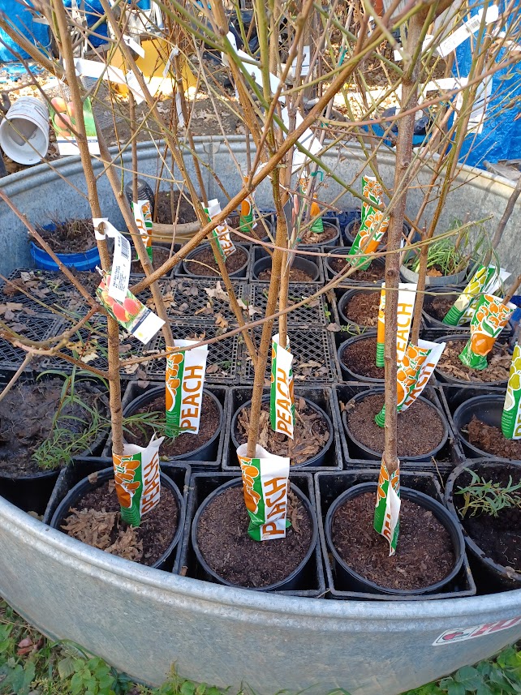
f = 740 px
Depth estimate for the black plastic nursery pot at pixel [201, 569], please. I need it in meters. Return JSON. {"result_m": 1.44}
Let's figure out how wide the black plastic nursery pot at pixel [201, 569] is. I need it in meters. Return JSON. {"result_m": 0.25}
